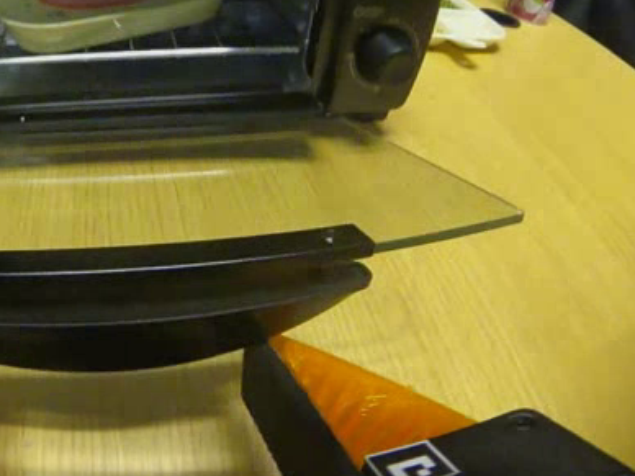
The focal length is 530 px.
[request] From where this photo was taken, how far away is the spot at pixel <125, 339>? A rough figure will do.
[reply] 100 millimeters.
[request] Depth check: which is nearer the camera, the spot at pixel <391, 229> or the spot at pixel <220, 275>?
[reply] The spot at pixel <220, 275>.
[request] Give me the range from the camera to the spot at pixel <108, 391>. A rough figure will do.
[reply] 159 millimeters.
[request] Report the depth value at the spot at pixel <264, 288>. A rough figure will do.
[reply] 110 millimeters.
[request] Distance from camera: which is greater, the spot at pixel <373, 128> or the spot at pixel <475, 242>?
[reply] The spot at pixel <373, 128>.
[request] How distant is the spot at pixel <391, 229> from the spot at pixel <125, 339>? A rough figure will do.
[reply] 159 millimeters.
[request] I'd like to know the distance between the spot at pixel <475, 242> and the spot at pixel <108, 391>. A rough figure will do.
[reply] 177 millimeters.
